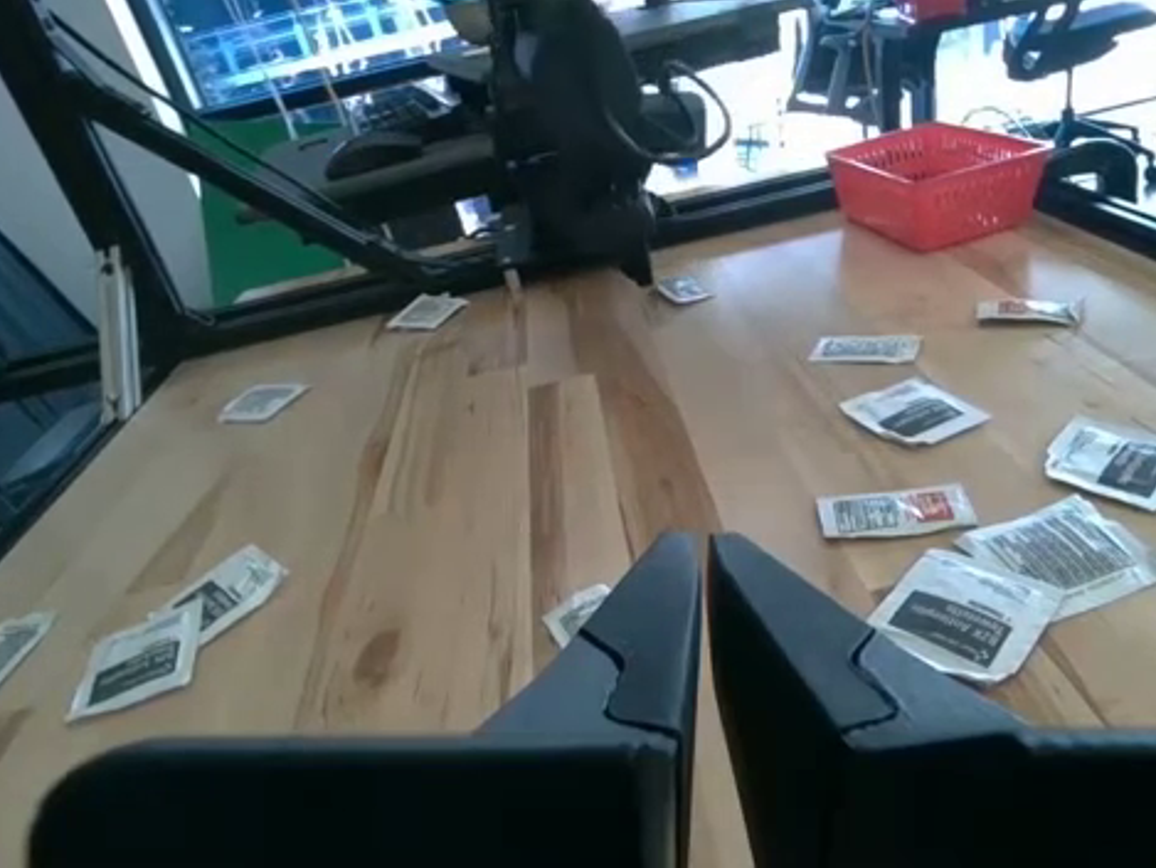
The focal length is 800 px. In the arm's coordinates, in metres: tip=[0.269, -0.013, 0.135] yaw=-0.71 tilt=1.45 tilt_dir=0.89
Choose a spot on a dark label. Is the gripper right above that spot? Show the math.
Dark label: pixel (940, 620)
Where the gripper would land: below the picture
Gap right in the picture ~ 0.068 m
Gap up in the picture ~ 0.131 m
Picture right, in the arm's axes = (cos(yaw), sin(yaw)) = (cos(-0.71), sin(-0.71)) = (0.758, -0.652)
Picture up, in the arm's axes = (-sin(yaw), cos(yaw)) = (0.652, 0.758)
Move = gap right * picture right + gap up * picture up = 0.068 * (0.758, -0.652) + 0.131 * (0.652, 0.758) = (0.137, 0.055) m
Target = tip + move = (0.269, -0.013) + (0.137, 0.055) = (0.406, 0.042) m
Length of the move = sqrt(0.137**2 + 0.055**2) = 0.148 m
Lined up (within 0.02 m)? 0.148 >= 0.02, so no
